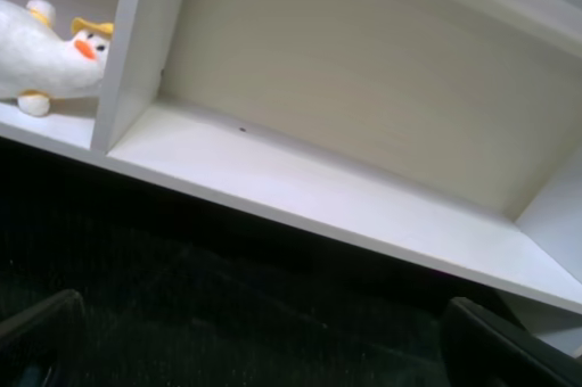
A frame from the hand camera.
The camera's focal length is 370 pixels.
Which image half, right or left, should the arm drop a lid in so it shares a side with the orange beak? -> left
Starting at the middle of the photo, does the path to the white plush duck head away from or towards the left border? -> towards
